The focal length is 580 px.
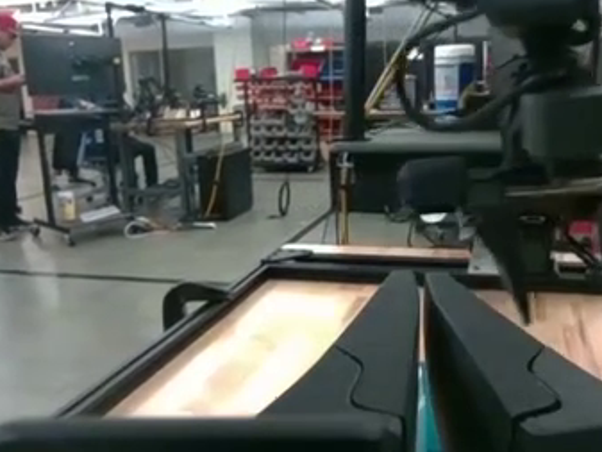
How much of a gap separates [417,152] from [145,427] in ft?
3.71

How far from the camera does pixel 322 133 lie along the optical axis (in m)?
4.96

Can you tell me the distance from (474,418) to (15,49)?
440.6cm

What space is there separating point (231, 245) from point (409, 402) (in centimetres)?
362.4

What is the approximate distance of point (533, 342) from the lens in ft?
0.23

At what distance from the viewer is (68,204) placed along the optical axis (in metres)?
4.04

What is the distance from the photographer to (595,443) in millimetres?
42

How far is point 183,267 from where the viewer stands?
3.37 meters

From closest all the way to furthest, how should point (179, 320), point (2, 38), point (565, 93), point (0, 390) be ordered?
point (565, 93) → point (179, 320) → point (0, 390) → point (2, 38)

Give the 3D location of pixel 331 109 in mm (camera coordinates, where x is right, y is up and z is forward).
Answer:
(266, 980, 4844)

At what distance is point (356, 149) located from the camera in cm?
119.0

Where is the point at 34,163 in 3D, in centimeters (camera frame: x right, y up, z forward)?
(-190.0, 45.8, 438.3)

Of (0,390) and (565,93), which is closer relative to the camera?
(565,93)

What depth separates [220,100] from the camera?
16.285ft

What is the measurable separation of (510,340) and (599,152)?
0.25m

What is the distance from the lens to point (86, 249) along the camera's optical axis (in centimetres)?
378.3

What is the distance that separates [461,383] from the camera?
0.08 metres

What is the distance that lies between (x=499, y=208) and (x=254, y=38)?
510.2cm

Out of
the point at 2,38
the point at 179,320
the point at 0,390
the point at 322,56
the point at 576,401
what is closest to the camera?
the point at 576,401

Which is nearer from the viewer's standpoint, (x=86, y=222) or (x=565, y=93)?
(x=565, y=93)

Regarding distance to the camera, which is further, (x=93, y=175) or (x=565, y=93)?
(x=93, y=175)

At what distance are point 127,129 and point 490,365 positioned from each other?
170.82 inches

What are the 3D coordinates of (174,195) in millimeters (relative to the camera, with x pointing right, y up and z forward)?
(-936, 234, 4482)
